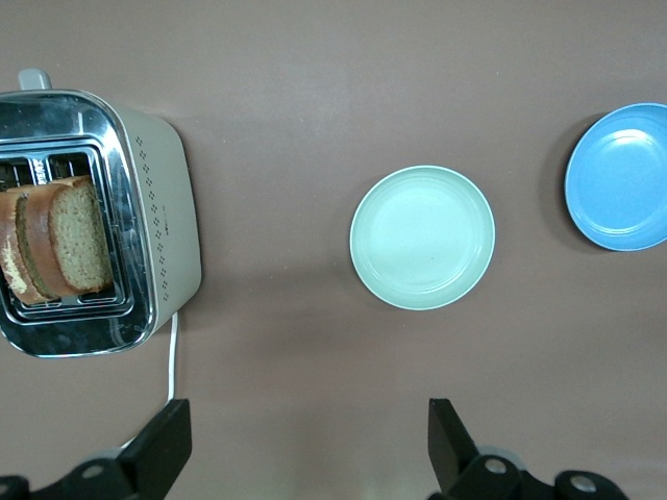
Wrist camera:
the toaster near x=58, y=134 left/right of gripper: left
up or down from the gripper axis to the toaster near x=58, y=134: up
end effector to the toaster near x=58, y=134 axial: 0.202 m
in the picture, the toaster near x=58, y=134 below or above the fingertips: above
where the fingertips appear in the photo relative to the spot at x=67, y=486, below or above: above
